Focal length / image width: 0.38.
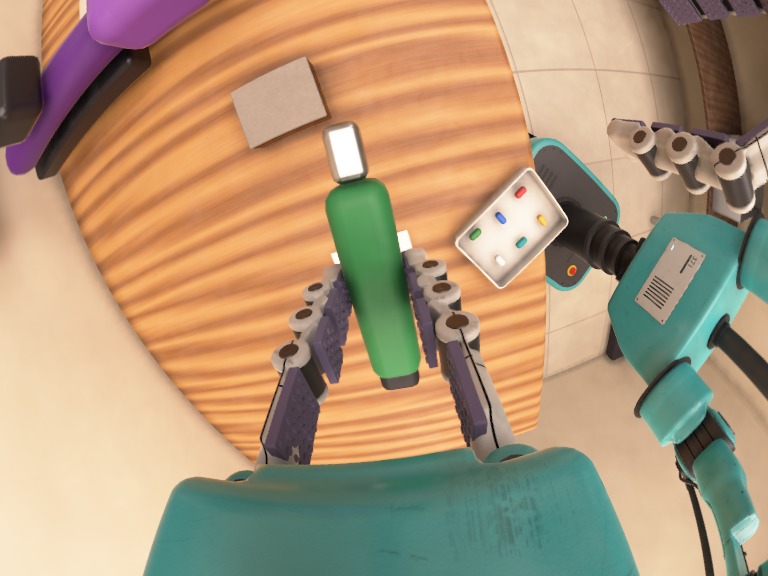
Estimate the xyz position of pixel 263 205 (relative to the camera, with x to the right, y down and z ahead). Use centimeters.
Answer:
(-16.4, -11.3, 36.1)

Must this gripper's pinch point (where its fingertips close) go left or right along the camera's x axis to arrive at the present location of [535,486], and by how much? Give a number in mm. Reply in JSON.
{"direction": "right", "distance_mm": 25}

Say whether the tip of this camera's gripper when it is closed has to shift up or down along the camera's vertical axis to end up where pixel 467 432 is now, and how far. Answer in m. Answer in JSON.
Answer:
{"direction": "down", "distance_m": 0.035}

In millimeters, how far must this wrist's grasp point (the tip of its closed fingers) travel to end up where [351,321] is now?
310

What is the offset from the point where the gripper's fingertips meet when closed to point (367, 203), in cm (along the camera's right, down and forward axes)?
(-0.4, -3.9, -2.5)

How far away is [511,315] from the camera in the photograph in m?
0.454

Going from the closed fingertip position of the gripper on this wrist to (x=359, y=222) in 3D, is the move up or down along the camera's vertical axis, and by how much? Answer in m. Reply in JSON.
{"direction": "up", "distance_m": 0.031}

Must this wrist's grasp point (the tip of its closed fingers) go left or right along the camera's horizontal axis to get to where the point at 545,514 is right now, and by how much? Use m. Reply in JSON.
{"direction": "right", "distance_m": 0.025}

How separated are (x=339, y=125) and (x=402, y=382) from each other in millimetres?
151

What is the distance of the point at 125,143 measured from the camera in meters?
0.292

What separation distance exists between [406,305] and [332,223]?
0.057 metres

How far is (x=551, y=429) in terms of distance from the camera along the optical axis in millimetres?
1325

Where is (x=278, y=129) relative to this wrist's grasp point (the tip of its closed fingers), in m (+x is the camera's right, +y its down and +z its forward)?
(-0.117, -0.181, 0.131)

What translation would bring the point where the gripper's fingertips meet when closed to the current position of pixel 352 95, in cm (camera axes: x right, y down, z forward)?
(-3.5, -23.6, 14.9)

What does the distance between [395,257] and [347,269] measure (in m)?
0.024

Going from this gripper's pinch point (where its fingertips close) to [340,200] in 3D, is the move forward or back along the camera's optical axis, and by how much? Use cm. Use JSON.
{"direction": "back", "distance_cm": 2.5}

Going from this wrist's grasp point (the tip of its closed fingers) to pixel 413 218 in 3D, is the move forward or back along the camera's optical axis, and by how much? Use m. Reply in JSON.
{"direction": "forward", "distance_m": 0.227}

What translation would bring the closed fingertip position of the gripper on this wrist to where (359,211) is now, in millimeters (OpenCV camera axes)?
(-7, -35, -23)

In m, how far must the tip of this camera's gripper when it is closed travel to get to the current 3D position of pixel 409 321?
0.026

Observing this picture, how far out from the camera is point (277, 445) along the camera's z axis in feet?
0.210
